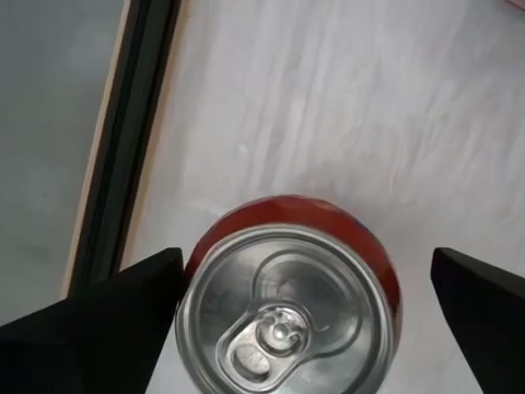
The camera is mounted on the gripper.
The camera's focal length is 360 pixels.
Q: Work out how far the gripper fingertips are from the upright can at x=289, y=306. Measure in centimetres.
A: It's 1.7 centimetres.
